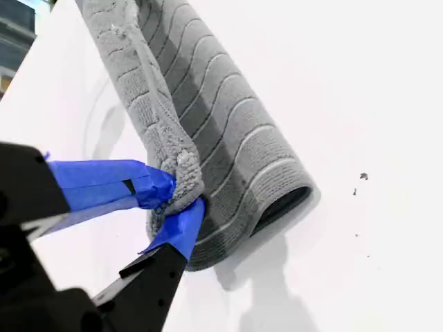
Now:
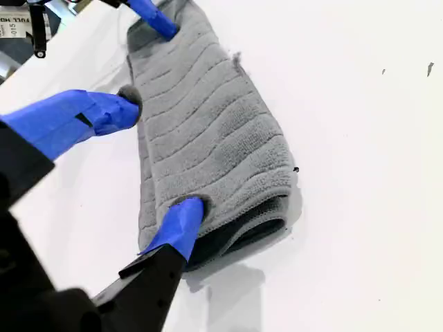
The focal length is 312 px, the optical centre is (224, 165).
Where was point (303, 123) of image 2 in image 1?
[361, 123]
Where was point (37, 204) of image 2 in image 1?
[85, 246]
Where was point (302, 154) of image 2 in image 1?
[370, 162]
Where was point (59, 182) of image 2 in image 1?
[100, 220]
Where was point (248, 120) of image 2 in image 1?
moved
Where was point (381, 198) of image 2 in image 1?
out of view
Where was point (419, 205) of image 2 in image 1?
out of view
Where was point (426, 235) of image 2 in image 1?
out of view
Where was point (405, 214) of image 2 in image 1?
out of view
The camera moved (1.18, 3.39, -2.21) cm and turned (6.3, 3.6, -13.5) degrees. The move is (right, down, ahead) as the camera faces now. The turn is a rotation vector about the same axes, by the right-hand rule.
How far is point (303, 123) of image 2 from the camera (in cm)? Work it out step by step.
Same point in image 1: (361, 123)
Lens distortion: small
Without the rotation = (361, 123) rotated by (-6.3, -3.6, 13.5) degrees = (340, 188)
Shift in y = 188 - 123 = 65 px
Pixels from centre = 188 - 165 = 23 px
Depth = (focal length · move down - pixels from centre · move ahead) / shift = (312 · 3.39 - 23 · (-2.21)) / 65 = (1057.68 - (-50.83)) / 65 = 1108.51 / 65 = 17.1 cm
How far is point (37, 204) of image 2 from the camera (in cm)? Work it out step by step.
Same point in image 1: (85, 246)
Lens distortion: small
Without the rotation = (85, 246) rotated by (-6.3, -3.6, 13.5) degrees = (36, 247)
Shift in y = 247 - 204 = 43 px
Pixels from centre = 247 - 165 = 82 px
Depth = (focal length · move down - pixels from centre · move ahead) / shift = (312 · 3.39 - 82 · (-2.21)) / 43 = (1057.68 - (-181.22)) / 43 = 1238.9 / 43 = 28.8 cm
